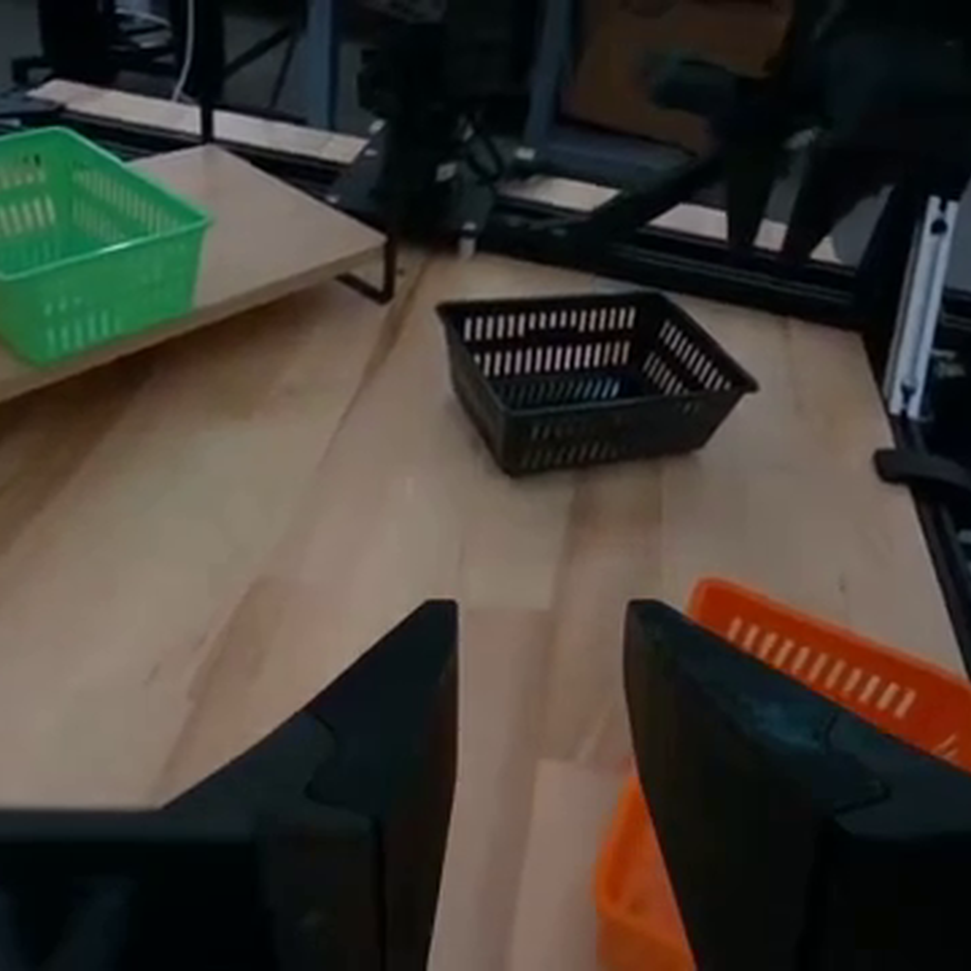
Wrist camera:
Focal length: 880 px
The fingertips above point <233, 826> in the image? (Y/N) Y.
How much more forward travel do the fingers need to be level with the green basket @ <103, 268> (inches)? Around 13.0 in forward.
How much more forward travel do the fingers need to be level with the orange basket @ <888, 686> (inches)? Around 8.0 in forward.
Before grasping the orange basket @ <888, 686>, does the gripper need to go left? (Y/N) N.
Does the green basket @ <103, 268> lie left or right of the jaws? Left!
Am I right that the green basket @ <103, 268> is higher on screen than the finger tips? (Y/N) Y.
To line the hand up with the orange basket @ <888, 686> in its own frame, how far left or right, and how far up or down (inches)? It's 6.1 in right and 5.3 in down.
